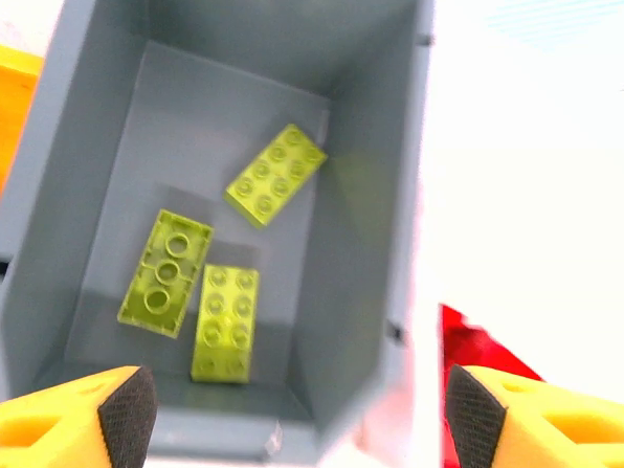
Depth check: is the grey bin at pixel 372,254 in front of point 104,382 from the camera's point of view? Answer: No
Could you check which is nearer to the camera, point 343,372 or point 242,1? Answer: point 343,372
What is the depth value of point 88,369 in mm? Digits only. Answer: 218
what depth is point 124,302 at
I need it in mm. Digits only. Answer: 214
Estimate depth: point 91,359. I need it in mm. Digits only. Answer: 224
